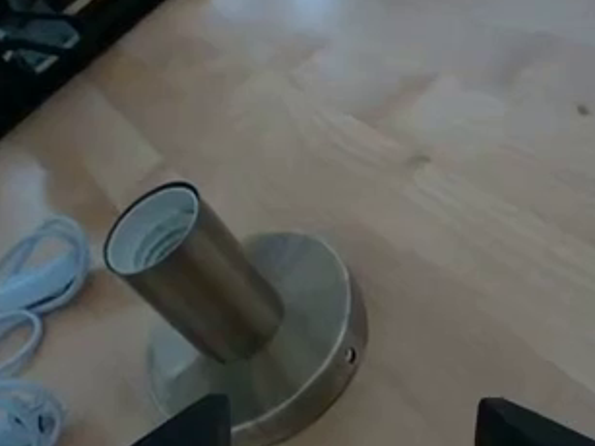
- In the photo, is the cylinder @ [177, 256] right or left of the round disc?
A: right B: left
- B
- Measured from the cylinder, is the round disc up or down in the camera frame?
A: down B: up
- A
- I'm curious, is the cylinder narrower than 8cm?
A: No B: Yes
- B
